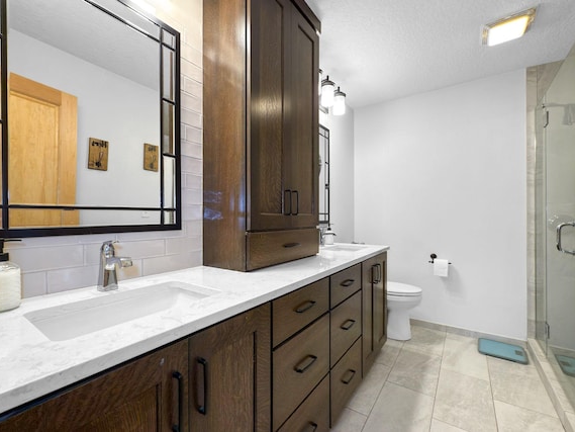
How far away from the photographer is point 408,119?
2948 mm

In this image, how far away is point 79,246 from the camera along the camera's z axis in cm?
97

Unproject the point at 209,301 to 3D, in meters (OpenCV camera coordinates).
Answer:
(-0.24, 0.26, 0.82)

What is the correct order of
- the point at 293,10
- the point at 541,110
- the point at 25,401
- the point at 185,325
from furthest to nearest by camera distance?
the point at 541,110 > the point at 293,10 > the point at 185,325 > the point at 25,401

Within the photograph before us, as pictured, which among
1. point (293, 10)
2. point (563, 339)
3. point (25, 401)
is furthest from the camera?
point (563, 339)

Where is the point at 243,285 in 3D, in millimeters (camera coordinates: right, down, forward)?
(-168, 262, 1019)

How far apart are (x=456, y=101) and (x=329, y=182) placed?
147 cm

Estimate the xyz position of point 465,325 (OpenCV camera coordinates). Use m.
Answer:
(1.72, 1.05, 2.64)

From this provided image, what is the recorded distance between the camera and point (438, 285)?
2.77 metres

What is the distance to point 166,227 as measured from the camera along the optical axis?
1.25 metres

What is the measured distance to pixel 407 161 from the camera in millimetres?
2946

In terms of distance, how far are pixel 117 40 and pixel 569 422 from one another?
9.36 ft

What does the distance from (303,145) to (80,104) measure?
109 centimetres

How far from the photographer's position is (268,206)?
1366mm

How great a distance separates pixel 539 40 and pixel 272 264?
8.35 ft

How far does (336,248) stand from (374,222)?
93 cm

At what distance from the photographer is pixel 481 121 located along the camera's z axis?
2.58 meters

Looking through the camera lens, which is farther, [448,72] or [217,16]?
[448,72]

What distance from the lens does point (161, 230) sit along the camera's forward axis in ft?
4.03

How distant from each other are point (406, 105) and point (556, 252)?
1874 millimetres

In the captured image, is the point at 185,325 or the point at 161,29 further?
the point at 161,29

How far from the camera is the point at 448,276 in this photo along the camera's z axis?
272 centimetres

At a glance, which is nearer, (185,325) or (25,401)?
(25,401)
